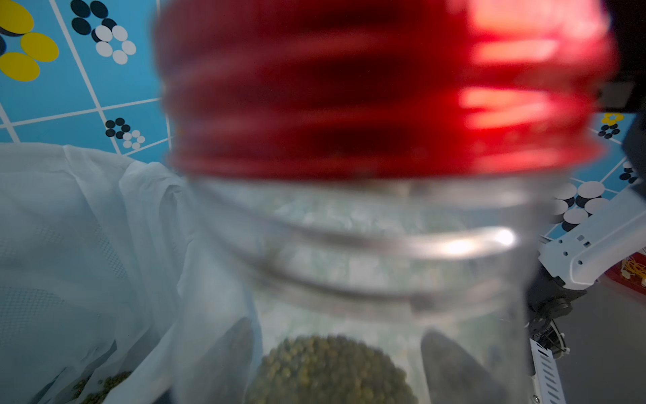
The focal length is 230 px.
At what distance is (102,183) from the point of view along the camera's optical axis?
171 millimetres

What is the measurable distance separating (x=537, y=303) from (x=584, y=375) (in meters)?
0.175

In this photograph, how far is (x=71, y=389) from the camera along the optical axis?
25.2 centimetres

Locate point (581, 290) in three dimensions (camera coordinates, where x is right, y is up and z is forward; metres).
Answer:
(0.377, -0.145, 0.343)

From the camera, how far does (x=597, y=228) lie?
0.340m

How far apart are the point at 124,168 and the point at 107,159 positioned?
19mm

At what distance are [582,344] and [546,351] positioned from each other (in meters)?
0.112

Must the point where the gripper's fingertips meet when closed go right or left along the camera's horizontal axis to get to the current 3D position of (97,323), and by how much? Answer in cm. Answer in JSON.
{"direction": "left", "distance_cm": 26.7}

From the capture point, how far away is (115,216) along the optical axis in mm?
185

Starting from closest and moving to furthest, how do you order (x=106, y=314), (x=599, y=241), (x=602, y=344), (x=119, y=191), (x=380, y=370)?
(x=380, y=370) → (x=119, y=191) → (x=106, y=314) → (x=599, y=241) → (x=602, y=344)

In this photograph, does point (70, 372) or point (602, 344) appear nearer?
point (70, 372)

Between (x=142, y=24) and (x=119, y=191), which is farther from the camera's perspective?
(x=142, y=24)

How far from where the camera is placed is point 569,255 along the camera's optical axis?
1.152ft

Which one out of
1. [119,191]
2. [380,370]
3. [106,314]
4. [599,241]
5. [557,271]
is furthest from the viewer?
[557,271]

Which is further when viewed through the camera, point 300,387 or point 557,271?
point 557,271

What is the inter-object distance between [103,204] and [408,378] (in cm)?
27.8

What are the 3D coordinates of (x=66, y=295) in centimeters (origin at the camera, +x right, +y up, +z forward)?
(-26.3, -9.7, 22.2)

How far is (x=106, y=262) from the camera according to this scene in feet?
0.704

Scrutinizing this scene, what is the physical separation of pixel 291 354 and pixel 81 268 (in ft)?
0.882

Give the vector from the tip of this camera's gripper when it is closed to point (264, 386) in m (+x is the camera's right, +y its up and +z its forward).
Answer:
(-0.043, -0.064, 0.045)

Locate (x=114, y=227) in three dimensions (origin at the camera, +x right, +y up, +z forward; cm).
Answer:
(-18.6, -3.0, 19.1)

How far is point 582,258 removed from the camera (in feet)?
1.107

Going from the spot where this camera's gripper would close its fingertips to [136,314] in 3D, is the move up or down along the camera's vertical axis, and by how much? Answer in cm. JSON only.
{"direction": "down", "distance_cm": 8.6}

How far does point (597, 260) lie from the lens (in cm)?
32.8

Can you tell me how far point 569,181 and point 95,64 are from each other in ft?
3.332

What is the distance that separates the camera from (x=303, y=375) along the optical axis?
0.279 feet

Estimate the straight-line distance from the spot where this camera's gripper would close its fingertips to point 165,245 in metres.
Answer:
0.174
